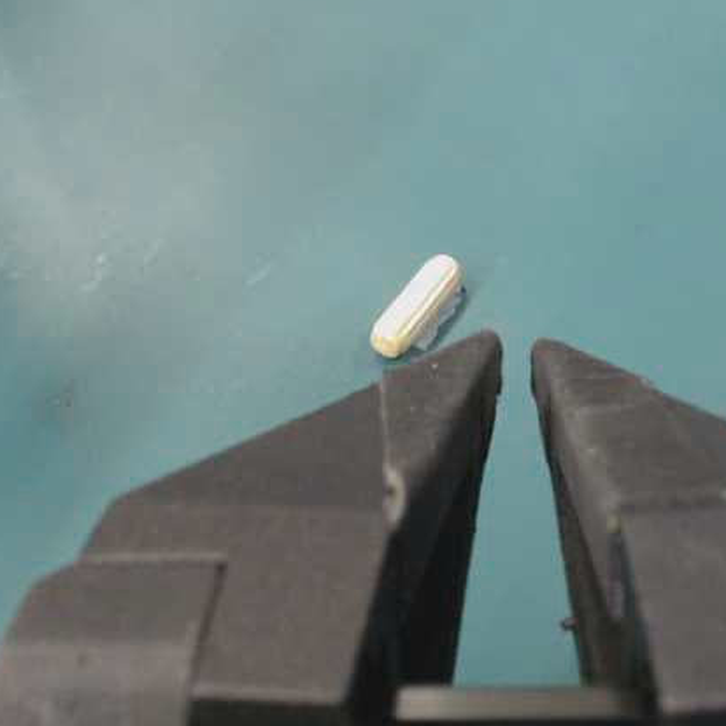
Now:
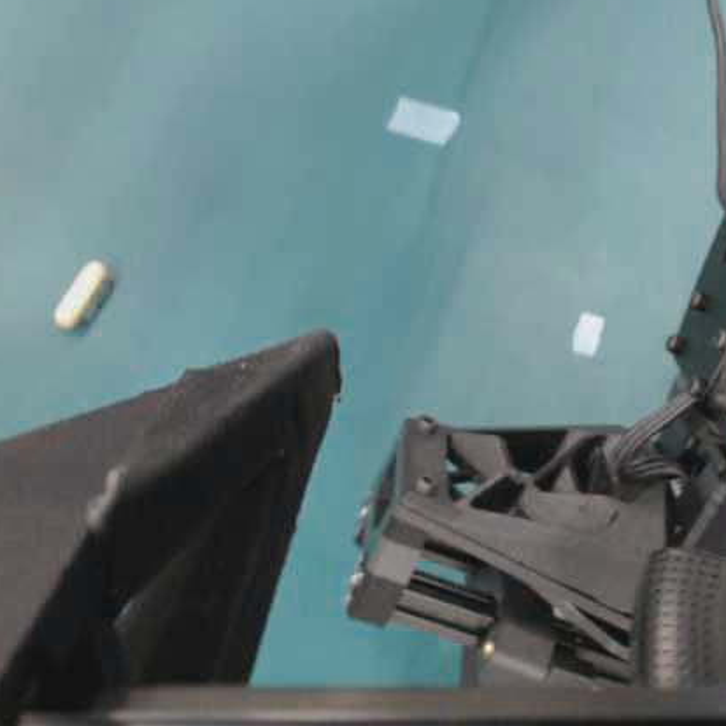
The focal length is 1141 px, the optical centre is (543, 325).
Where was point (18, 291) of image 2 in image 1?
[313, 293]
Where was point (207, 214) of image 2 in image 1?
[617, 214]
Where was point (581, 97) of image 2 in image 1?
out of view
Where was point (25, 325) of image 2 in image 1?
[318, 347]
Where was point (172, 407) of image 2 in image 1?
on the gripper
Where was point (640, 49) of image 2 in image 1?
out of view
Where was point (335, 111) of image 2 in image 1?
out of view
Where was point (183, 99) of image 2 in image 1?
[581, 54]
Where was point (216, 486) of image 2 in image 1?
on the gripper
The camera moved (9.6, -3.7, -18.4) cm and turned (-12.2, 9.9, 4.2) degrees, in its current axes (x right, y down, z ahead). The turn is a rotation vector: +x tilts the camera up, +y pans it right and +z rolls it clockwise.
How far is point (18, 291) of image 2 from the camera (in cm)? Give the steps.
In image 1: (313, 293)
Lens distortion: small
Without the rotation = (313, 293) rotated by (12.2, -9.9, -4.2) degrees = (76, 62)
Disparity in y = 62 − 291 = -229 px
Pixels from centre = 62 − 325 = -263 px
Depth = (focal length × move down − pixels from centre × move ahead) / disparity = (1141 × (-3.7) − (-263) × (-18.4)) / (-229) = (-4221.7 − 4839.2) / (-229) = -9060.9 / (-229) = 39.6 cm
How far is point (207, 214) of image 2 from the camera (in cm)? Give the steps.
In image 1: (617, 214)
Lens distortion: small
Without the rotation = (617, 214) rotated by (12.2, -9.9, -4.2) degrees = (399, -40)
Disparity in y = -40 − 214 = -254 px
Pixels from centre = -40 − 325 = -365 px
Depth = (focal length × move down − pixels from centre × move ahead) / disparity = (1141 × (-3.7) − (-365) × (-18.4)) / (-254) = (-4221.7 − 6716) / (-254) = -10937.7 / (-254) = 43.1 cm
